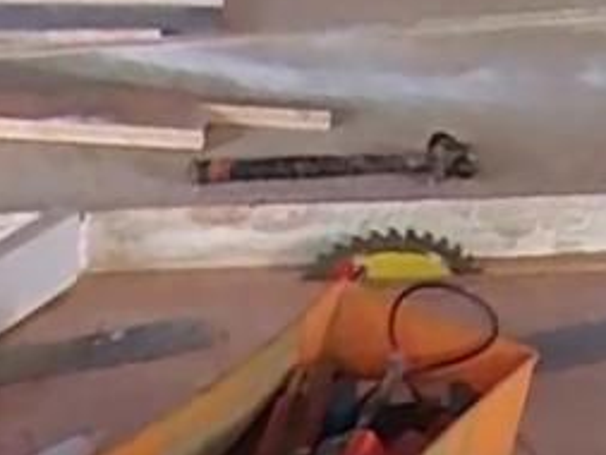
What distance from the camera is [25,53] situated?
139.0 cm

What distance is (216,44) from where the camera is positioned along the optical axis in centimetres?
145.4

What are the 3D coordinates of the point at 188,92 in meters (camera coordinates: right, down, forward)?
(-0.111, -0.130, 1.331)

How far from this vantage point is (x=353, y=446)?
2.113ft

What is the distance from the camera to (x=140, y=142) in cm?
116.9

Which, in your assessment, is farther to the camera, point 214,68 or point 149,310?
point 214,68

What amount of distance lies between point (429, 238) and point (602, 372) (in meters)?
0.169

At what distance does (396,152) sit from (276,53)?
31.4cm

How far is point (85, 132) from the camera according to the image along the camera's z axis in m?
1.167

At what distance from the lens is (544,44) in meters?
1.506

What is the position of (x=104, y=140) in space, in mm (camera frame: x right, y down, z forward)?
(-167, -73, 1156)

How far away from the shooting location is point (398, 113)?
1.263 meters

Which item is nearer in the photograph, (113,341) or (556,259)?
(113,341)

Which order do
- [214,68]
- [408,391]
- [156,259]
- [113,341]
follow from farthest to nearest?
[214,68] → [156,259] → [113,341] → [408,391]

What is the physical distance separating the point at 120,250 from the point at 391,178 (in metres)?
0.290

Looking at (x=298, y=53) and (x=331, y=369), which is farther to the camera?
(x=298, y=53)

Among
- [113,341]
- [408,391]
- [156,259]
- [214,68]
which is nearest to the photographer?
[408,391]

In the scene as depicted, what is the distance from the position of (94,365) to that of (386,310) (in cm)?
20.6

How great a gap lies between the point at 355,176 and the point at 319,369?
0.428 m

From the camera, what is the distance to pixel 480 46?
1504 millimetres

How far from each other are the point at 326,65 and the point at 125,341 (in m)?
0.646

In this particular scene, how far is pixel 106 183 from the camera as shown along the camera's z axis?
110.7 centimetres

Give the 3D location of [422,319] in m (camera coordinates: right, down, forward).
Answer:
(0.063, 0.049, 0.726)
